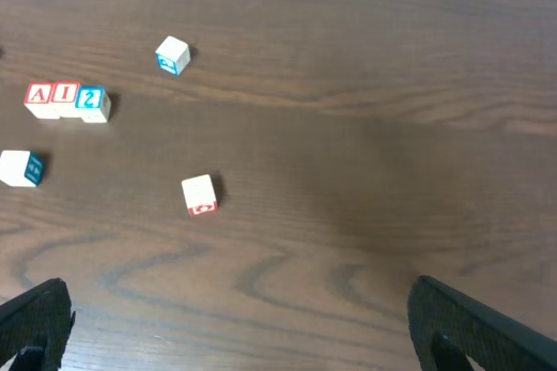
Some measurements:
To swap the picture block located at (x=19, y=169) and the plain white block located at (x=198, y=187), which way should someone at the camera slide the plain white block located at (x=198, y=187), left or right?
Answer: left
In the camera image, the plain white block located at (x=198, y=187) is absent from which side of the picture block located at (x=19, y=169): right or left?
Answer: left
